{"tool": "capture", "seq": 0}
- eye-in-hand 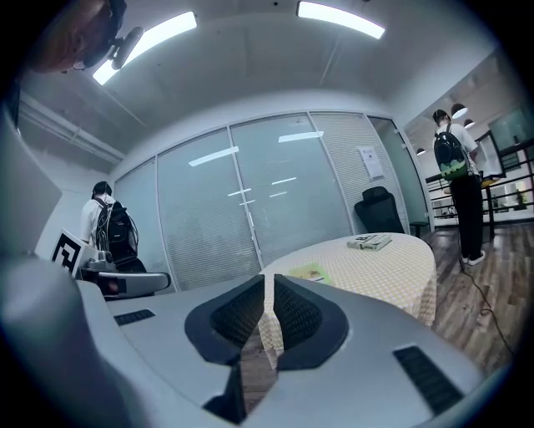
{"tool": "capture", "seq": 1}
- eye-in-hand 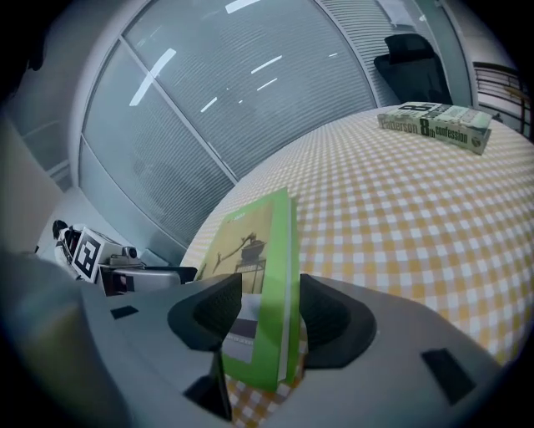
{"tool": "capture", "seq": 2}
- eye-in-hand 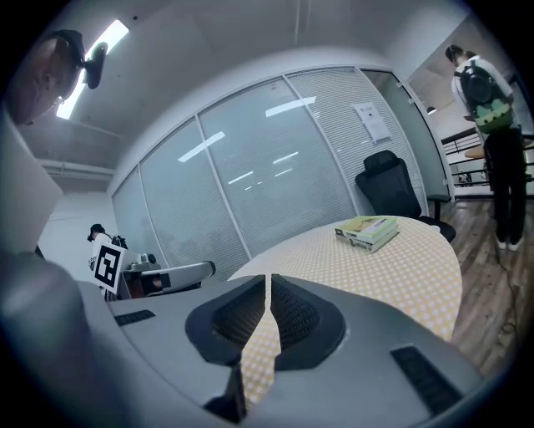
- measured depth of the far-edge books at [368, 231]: 1.3 ft
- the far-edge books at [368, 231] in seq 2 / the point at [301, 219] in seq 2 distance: 2.4 ft
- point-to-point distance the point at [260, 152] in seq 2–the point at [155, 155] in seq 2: 4.5 ft
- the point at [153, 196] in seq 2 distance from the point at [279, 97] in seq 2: 6.0 ft
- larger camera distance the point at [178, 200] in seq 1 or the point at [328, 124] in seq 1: the point at [178, 200] in seq 1
